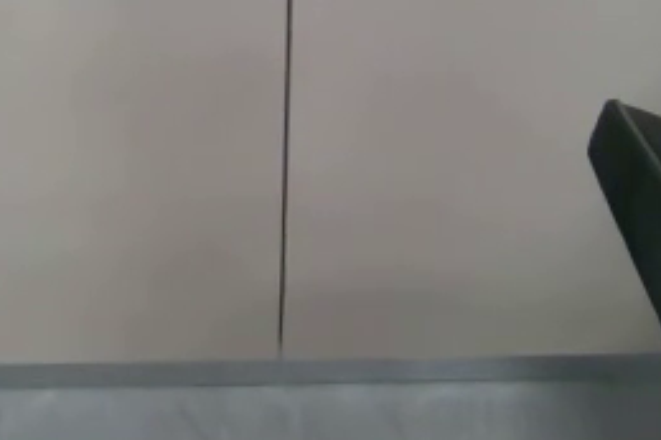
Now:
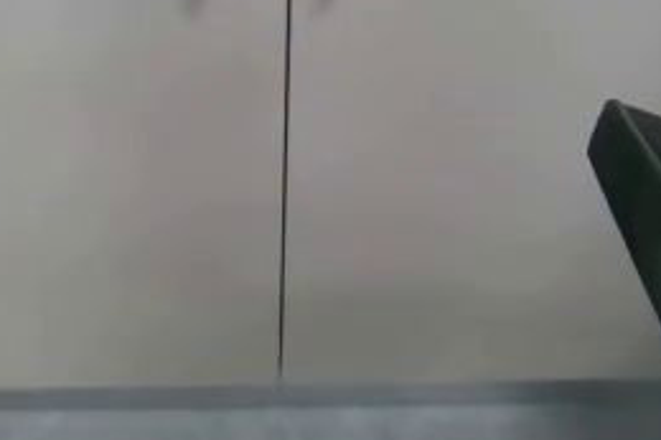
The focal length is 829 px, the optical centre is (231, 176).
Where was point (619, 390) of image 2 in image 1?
[628, 368]
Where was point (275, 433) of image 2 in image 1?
[276, 412]
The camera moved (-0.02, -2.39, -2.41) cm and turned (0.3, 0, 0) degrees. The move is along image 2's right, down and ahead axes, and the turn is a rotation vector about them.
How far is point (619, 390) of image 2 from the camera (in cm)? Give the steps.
Match in image 1: (628, 368)
Lens distortion: small
Corrected for the turn = (628, 368) rotated by (-0.3, 0, 0) degrees = (628, 373)
Parallax in y = 373 - 390 = -17 px
Pixels from centre = 373 - 176 = 197 px
Depth = (focal length × move down - pixels from centre × move ahead) / parallax = (829 × (-2.39) - 197 × (-2.41)) / (-17) = (-1981.31 - (-474.77)) / (-17) = -1506.54 / (-17) = 88.6 cm
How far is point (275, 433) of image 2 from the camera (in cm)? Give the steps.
Match in image 1: (276, 412)
Lens distortion: small
Corrected for the turn = (276, 412) rotated by (-0.3, 0, 0) degrees = (276, 417)
Parallax in y = 417 - 433 = -16 px
Pixels from centre = 417 - 176 = 241 px
Depth = (focal length × move down - pixels from centre × move ahead) / parallax = (829 × (-2.39) - 241 × (-2.41)) / (-16) = (-1981.31 - (-580.81)) / (-16) = -1400.5 / (-16) = 87.5 cm
